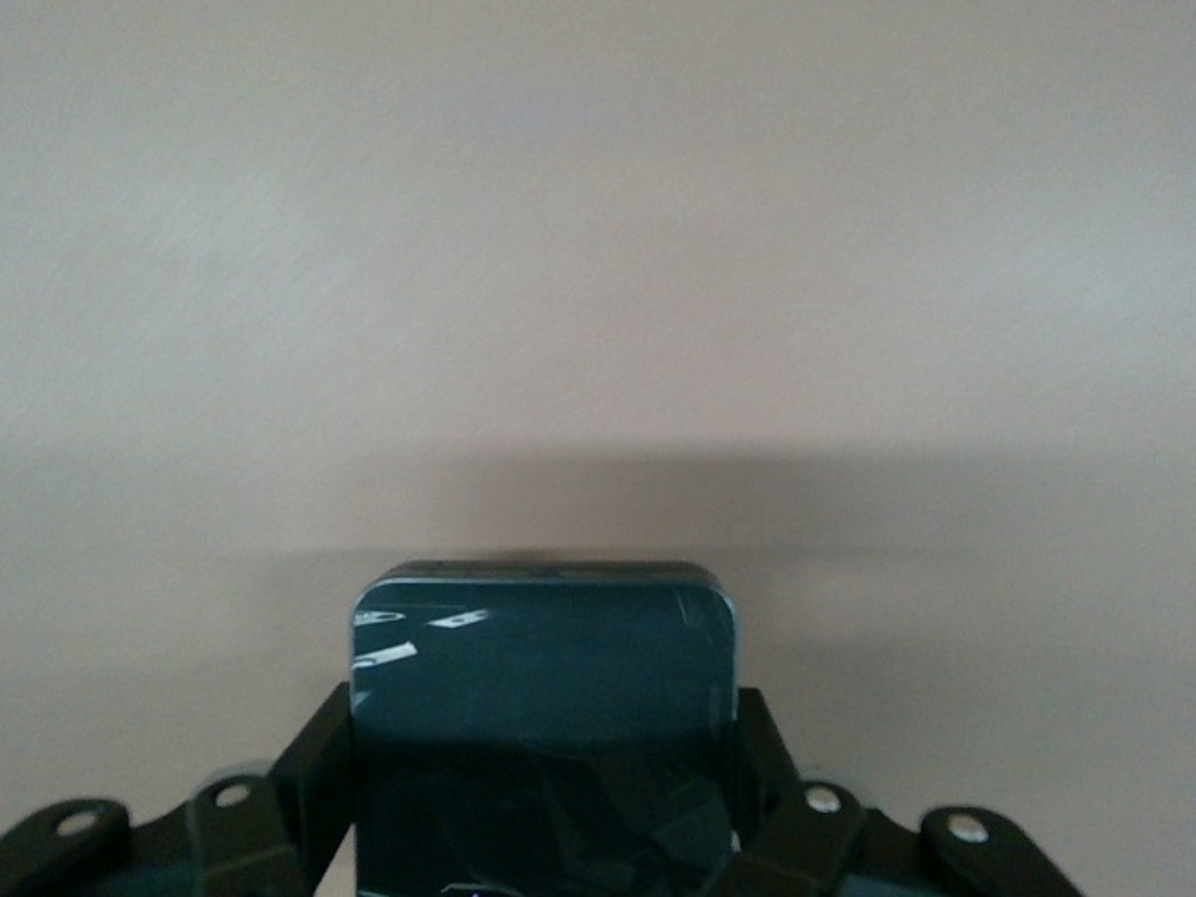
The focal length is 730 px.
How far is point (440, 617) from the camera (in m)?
0.134
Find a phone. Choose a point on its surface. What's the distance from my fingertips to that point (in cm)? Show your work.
Where the fingertips would meet: pixel (555, 714), depth ~ 16.4 cm
Phone: pixel (546, 705), depth ~ 13.5 cm
Forward = object depth - fingertip depth = 13.5 - 16.4 = -2.9 cm
Right of the fingertips ~ 0.0 cm
Down from the fingertips ~ -1.2 cm
Distance = sqrt(forward**2 + right**2 + down**2) = sqrt((-2.9)**2 + 0.0**2 + (-1.2)**2) = 3.1 cm
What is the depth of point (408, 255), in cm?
18.4
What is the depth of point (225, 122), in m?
0.178
